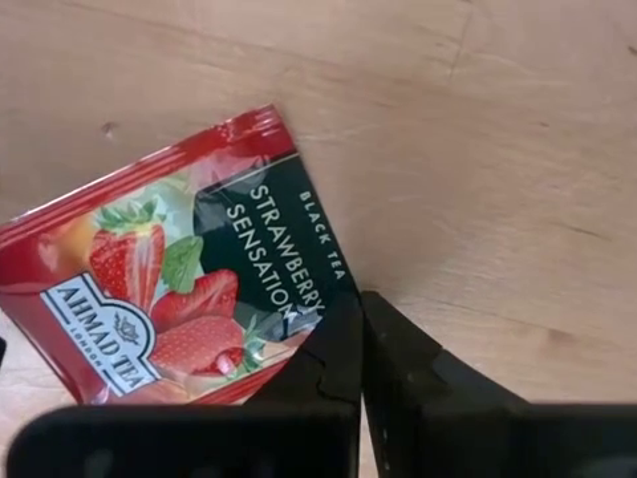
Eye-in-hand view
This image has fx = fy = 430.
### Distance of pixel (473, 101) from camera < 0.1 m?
Yes.

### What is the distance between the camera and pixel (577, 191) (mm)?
87 mm from the camera.

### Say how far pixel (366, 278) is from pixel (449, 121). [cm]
Estimated: 4.0 cm.

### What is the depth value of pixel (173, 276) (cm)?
Depth: 9.9 cm.

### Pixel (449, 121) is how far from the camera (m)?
Maybe 0.086 m.

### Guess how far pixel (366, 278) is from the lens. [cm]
That's 10.2 cm.

